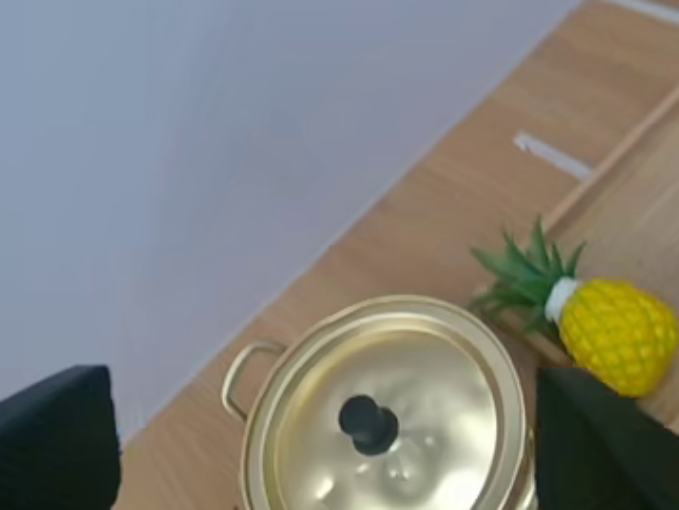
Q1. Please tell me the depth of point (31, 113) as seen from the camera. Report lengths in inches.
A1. 16.8

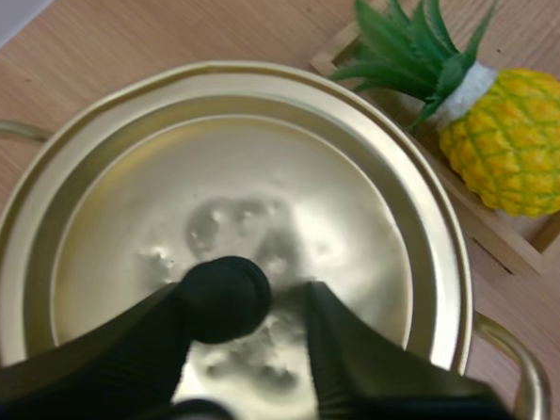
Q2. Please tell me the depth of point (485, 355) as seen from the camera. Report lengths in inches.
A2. 7.8

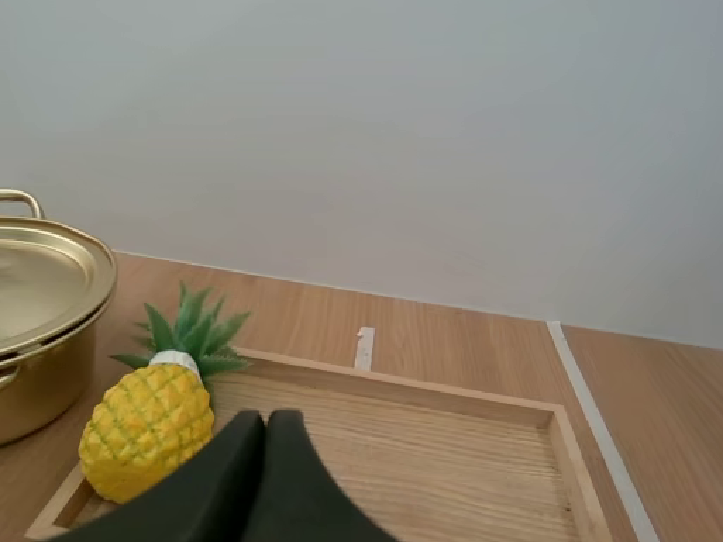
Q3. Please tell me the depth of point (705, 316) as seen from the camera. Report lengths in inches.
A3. 19.3

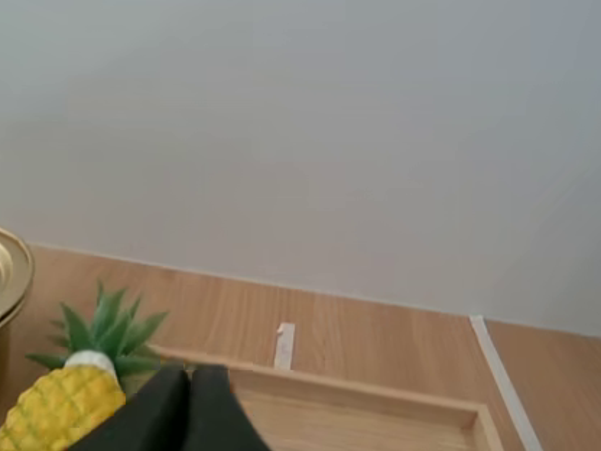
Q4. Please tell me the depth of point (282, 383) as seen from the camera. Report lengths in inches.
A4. 13.9

